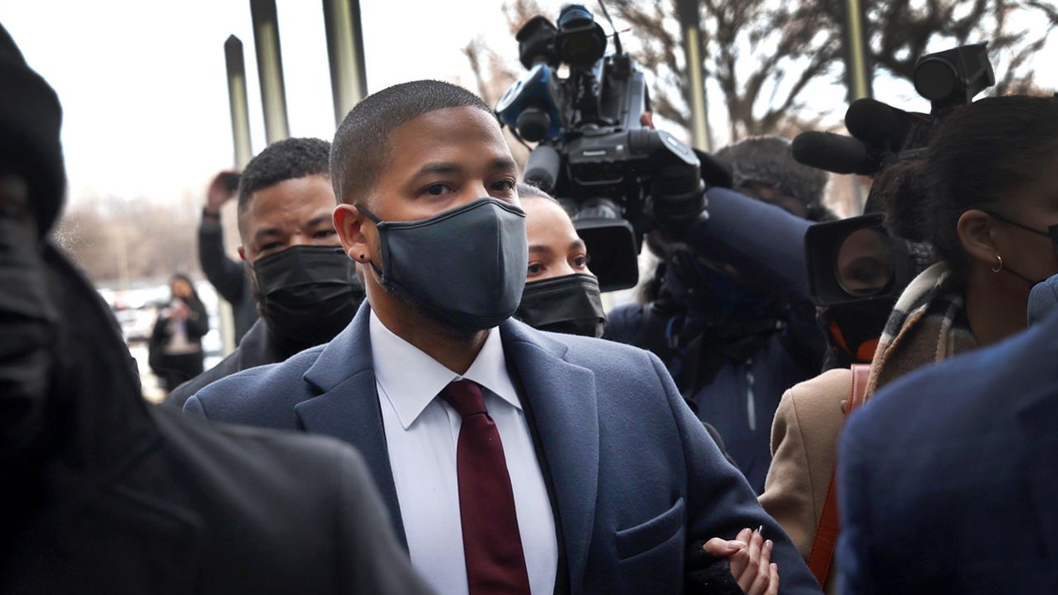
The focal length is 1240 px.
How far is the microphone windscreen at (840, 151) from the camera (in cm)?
304.9
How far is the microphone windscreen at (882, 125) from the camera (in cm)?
308.2
